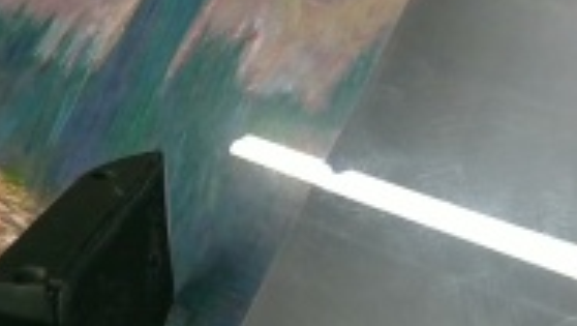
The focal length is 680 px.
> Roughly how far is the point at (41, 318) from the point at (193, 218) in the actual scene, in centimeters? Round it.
3
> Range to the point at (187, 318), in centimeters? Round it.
9
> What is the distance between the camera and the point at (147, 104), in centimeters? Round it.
11
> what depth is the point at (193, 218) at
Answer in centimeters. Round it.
9
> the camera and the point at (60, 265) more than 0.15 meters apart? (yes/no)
no
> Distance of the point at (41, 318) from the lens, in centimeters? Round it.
6
